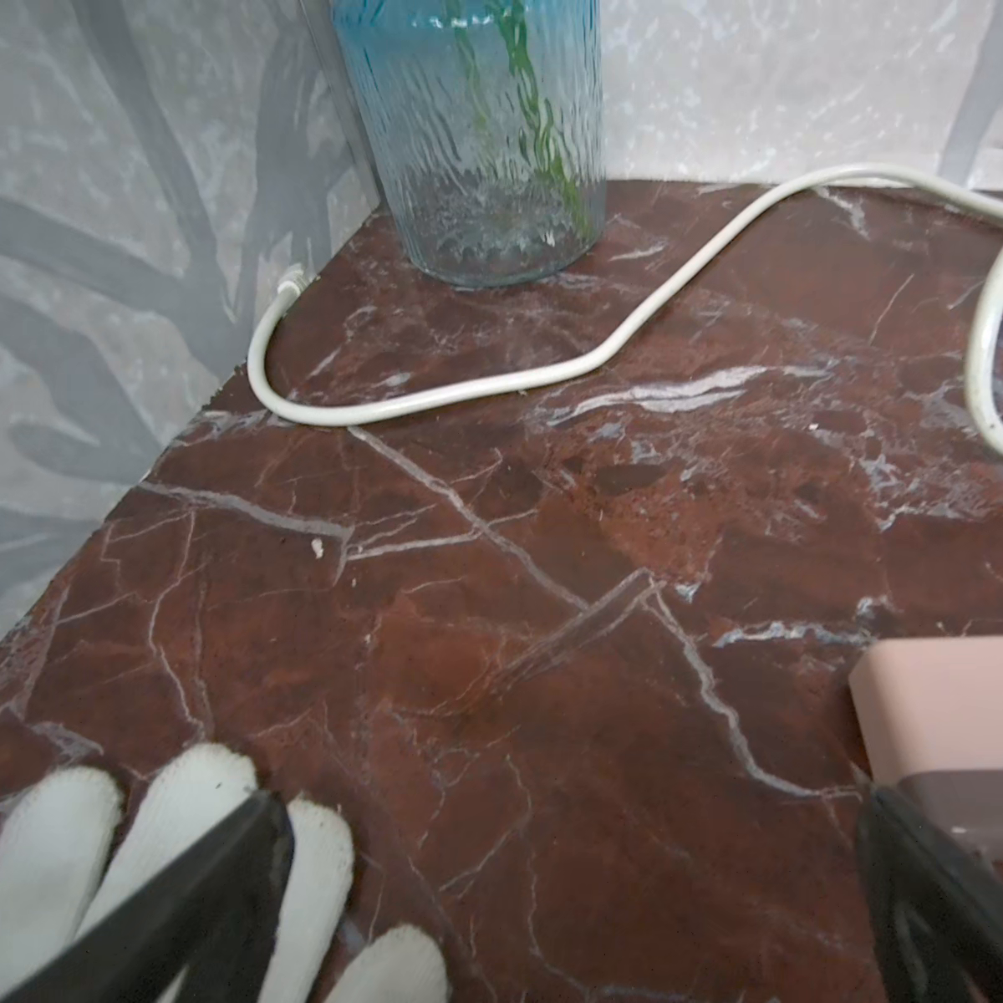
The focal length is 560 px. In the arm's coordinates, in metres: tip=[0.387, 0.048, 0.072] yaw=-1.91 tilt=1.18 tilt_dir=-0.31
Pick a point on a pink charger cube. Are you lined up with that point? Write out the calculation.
Pink charger cube: at (973, 743)
Going straight down, the gripper lands at: (589, 884)
Gap right in the image ~ 0.091 m
Gap up in the image ~ 0.022 m
Image right, in the arm's axes = (cos(yaw), sin(yaw)) = (cos(-1.91), sin(-1.91)) = (-0.333, -0.943)
Image up, in the arm's axes = (-sin(yaw), cos(yaw)) = (0.943, -0.333)
Move = gap right * image right + gap up * image up = 0.091 * (-0.333, -0.943) + 0.022 * (0.943, -0.333) = (-0.010, -0.093) m
Goal = tip + move = (0.387, 0.048) + (-0.010, -0.093) = (0.377, -0.045) m
Distance to move = sqrt((-0.010)**2 + (-0.093)**2) = 0.094 m
Lined up (within 0.02 m)? 0.094 >= 0.02, so no
